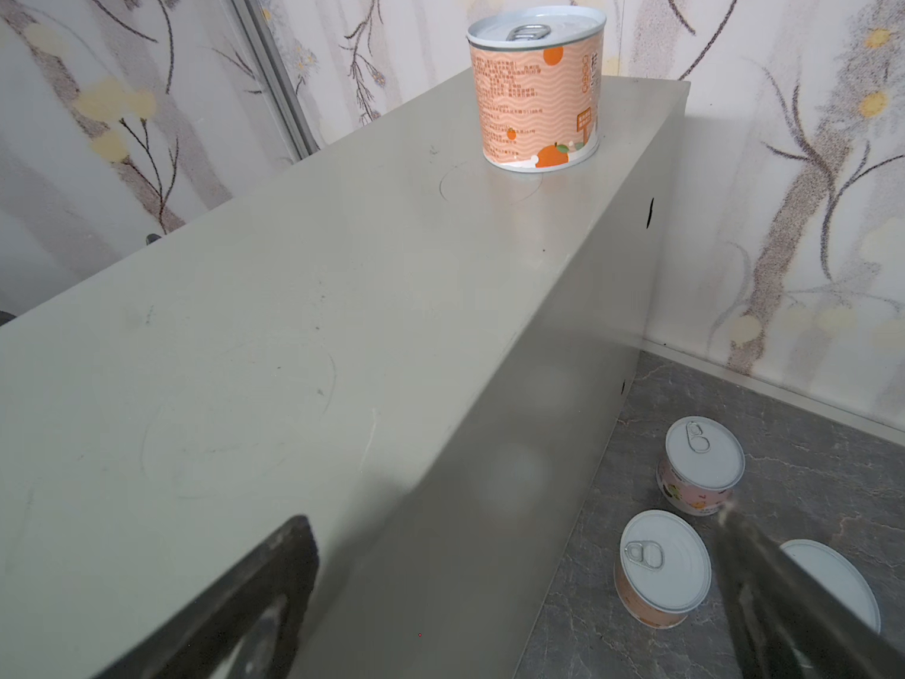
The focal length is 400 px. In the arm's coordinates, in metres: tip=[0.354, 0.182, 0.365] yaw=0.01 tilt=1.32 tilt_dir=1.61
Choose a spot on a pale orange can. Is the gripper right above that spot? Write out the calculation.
Pale orange can: pixel (535, 48)
Where the gripper would land: (511, 553)
Gap right in the picture ≈ 0.019 m
Gap up in the picture ≈ 0.186 m
Picture right, in the arm's axes = (cos(yaw), sin(yaw)) = (cos(0.01), sin(0.01)) = (1.000, 0.010)
Picture up, in the arm's axes = (-sin(yaw), cos(yaw)) = (-0.010, 1.000)
Move = gap right × picture right + gap up × picture up = 0.019 × (1.000, 0.010) + 0.186 × (-0.010, 1.000) = (0.017, 0.186) m
Target = tip + move = (0.354, 0.182) + (0.017, 0.186) = (0.371, 0.368) m
Distance to move = √(0.017² + 0.186²) = 0.187 m
Lined up (within 0.02 m)? 0.187 ≥ 0.02, so no
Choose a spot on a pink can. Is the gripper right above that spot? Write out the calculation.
Pink can: pixel (701, 461)
Where the gripper would land: (511, 553)
Gap right in the picture ≈ 0.168 m
Gap up in the picture ≈ 0.172 m
Picture right, in the arm's axes = (cos(yaw), sin(yaw)) = (cos(0.01), sin(0.01)) = (1.000, 0.010)
Picture up, in the arm's axes = (-sin(yaw), cos(yaw)) = (-0.010, 1.000)
Move = gap right × picture right + gap up × picture up = 0.168 × (1.000, 0.010) + 0.172 × (-0.010, 1.000) = (0.166, 0.174) m
Target = tip + move = (0.354, 0.182) + (0.166, 0.174) = (0.520, 0.356) m
Distance to move = √(0.166² + 0.174²) = 0.240 m
Lined up (within 0.02 m)? 0.240 ≥ 0.02, so no
